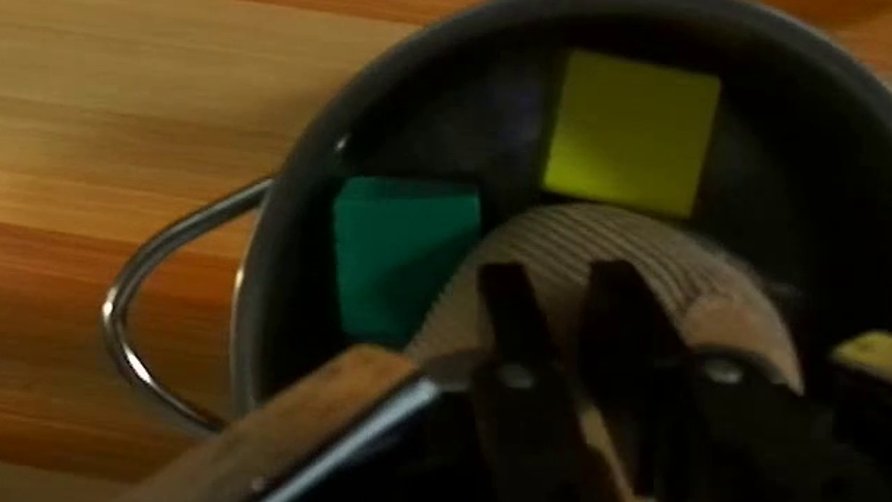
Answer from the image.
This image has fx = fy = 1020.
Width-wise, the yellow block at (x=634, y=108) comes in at 29 mm.
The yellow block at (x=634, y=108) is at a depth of 193 mm.
